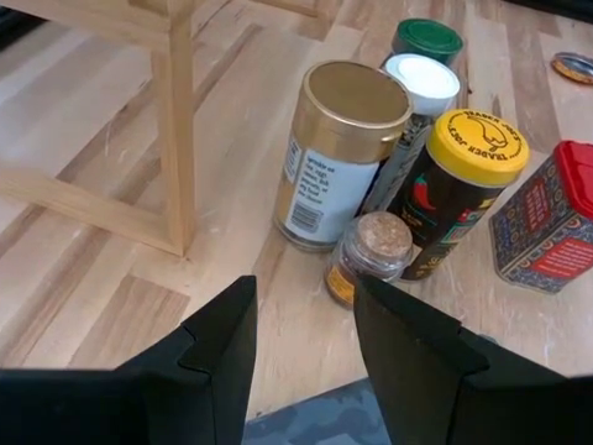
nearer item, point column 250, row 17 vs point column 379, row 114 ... point column 379, row 114
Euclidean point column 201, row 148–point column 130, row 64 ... 14.8 cm
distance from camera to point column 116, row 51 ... 41.8 cm
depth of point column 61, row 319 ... 22.8 cm
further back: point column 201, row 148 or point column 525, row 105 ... point column 525, row 105
